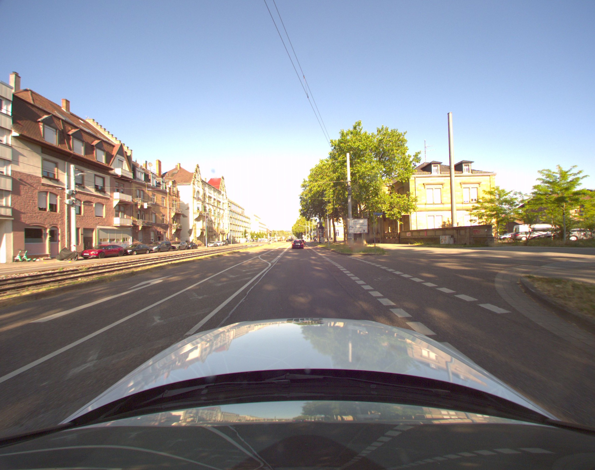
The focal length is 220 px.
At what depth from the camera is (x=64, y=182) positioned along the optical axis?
25171 mm

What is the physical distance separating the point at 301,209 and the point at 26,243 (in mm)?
37911

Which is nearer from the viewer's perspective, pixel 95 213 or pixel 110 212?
pixel 95 213

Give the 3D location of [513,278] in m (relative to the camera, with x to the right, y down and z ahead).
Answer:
(6.05, 1.26, 6.37)

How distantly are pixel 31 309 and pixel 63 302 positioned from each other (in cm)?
50

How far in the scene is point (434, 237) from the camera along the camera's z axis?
77.2 ft

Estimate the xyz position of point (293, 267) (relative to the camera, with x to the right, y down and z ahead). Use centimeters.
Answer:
(-39, 161, 1067)

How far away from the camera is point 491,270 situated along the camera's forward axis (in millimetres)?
7557

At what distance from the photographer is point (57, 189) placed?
21.0 metres

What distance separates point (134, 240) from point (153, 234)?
5.17m

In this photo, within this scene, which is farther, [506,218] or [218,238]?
[218,238]

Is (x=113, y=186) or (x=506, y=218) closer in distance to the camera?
(x=506, y=218)

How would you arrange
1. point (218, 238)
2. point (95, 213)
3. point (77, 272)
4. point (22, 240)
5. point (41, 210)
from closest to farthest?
point (77, 272), point (22, 240), point (41, 210), point (95, 213), point (218, 238)

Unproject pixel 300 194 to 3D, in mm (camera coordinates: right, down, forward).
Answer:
(-242, -9212, 52857)

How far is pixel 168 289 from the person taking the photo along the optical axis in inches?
257

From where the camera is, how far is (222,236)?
79.3 metres

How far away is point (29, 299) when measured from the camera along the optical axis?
5.53 m

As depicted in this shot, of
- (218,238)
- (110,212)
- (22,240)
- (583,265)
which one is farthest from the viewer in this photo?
(218,238)

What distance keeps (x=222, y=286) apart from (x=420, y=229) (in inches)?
999

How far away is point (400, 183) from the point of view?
34.3 meters

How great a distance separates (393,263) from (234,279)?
763cm

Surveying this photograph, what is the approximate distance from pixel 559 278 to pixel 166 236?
51.7 m

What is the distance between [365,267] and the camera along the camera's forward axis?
1031 cm
